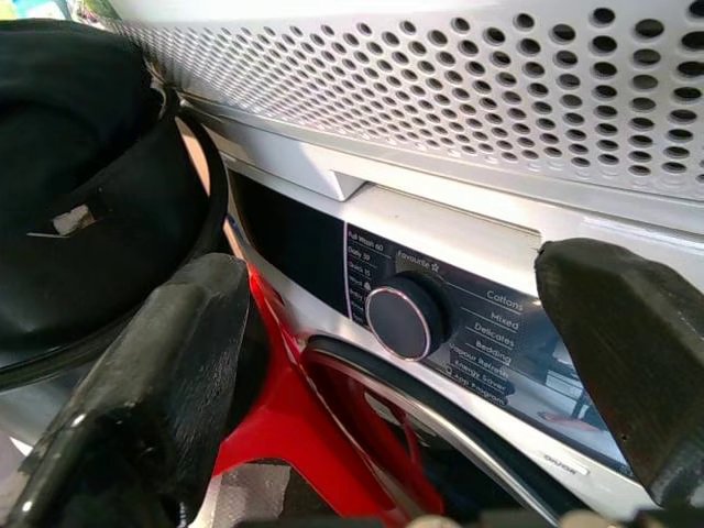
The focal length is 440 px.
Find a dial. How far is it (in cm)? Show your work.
Position in the image: (404, 320)
Edges: (384, 281), (434, 350)
Span in pixels = √((434 − 384)² + (350 − 281)²) = 85 px
Actual span ≈ 4.7 cm
Depth = focal length × actual span ÷ span in pixels = 440 × 4.7 ÷ 85 = 24.3 cm
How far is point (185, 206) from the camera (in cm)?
30.1
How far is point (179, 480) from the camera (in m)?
0.06
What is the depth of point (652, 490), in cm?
6.7
